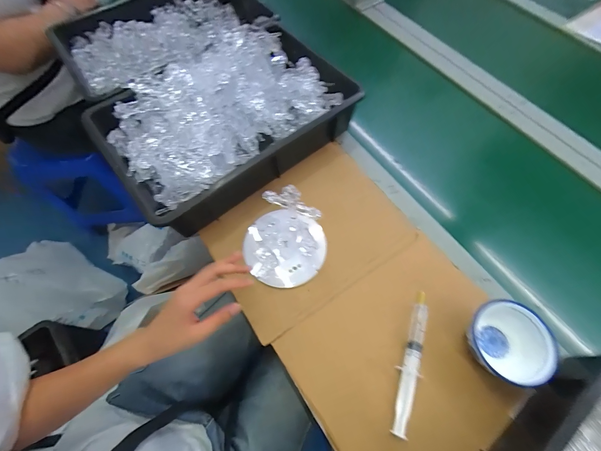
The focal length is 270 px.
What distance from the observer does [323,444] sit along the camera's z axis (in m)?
0.927

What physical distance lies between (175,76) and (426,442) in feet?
1.976

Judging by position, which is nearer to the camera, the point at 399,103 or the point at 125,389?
the point at 125,389

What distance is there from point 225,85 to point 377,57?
3.054ft

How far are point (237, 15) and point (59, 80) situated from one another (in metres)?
0.493

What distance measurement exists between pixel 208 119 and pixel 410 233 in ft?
1.186

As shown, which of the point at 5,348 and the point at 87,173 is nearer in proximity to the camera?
the point at 5,348

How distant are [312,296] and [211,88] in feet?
1.184

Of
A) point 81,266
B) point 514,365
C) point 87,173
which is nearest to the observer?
point 514,365

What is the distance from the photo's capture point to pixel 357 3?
2.338 ft

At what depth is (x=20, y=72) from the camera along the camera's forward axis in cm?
62.8

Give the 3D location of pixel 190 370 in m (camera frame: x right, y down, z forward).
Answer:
(-0.182, 0.239, 0.447)

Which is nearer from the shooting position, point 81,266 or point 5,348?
point 5,348

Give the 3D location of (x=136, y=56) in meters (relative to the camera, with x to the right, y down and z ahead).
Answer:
(-0.355, -0.366, 0.587)

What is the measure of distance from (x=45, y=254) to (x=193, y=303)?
51.51 inches

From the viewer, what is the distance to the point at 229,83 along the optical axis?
427 millimetres

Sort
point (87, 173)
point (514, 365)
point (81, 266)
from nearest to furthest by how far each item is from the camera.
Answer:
point (514, 365)
point (87, 173)
point (81, 266)

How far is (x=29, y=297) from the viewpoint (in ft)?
3.097

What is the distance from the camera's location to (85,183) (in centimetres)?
100.5

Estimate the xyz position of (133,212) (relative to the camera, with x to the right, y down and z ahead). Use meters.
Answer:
(-0.708, -0.054, 1.148)

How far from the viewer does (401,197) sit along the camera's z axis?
1.627 ft

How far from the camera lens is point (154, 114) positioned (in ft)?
1.454

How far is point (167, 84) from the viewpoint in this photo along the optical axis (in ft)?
1.405
